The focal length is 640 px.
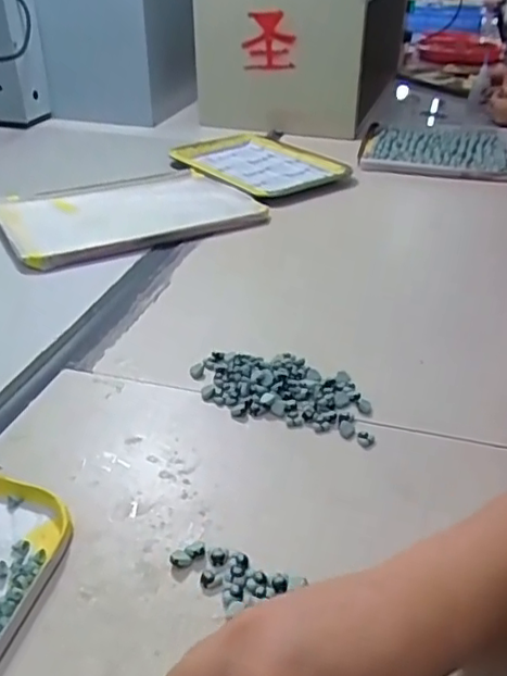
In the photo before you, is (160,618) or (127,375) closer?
(160,618)

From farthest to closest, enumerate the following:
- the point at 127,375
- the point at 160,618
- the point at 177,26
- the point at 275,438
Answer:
1. the point at 177,26
2. the point at 127,375
3. the point at 275,438
4. the point at 160,618

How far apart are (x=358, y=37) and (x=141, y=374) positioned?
838 mm

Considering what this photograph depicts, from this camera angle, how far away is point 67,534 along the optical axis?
39.1cm

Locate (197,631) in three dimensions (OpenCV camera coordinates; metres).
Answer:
(-0.030, 0.158, 0.341)

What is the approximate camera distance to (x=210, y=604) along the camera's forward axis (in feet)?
1.163

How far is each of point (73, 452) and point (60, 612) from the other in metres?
0.131

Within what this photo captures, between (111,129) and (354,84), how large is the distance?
18.17 inches

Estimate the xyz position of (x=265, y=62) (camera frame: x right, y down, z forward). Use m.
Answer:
(0.022, -0.486, 1.166)

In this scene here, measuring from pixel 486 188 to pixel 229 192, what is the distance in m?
0.391

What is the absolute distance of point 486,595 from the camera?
10.80 inches

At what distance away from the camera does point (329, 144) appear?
1142 millimetres

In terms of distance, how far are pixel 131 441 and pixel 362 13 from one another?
88.6 cm

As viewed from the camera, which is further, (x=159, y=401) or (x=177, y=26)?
(x=177, y=26)

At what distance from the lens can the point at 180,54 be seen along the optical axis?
47.51 inches

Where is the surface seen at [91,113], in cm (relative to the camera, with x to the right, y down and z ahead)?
(-31.4, -43.4, 128.1)

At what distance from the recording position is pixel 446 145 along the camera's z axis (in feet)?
3.583

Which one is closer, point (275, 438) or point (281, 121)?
point (275, 438)

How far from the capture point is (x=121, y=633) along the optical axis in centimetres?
34.1

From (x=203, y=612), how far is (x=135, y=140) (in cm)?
101.0

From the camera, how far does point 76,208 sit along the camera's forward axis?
0.848 meters

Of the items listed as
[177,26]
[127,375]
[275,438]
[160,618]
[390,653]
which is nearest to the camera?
[390,653]

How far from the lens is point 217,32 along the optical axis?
115.4cm
